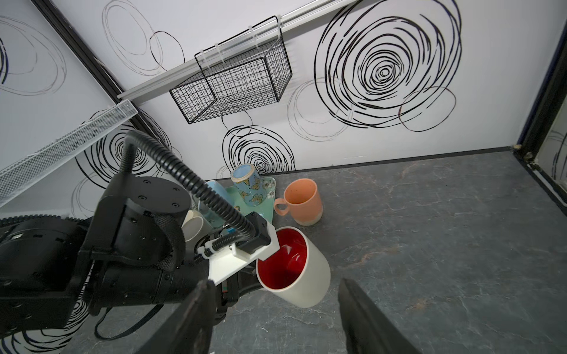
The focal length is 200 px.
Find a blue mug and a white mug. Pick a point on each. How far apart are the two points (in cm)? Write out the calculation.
Blue mug: pixel (245, 176), depth ≈ 60.8 cm
White mug: pixel (292, 261), depth ≈ 33.0 cm
Difference in the image plane ≈ 18.0 cm
Depth difference = 60.8 - 33.0 = 27.8 cm
Distance = √(difference in the image plane² + depth difference²) = √(18.0² + 27.8²) = 33.1 cm
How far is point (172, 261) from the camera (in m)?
0.205
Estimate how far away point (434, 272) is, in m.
0.367
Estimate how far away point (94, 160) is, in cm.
69.2
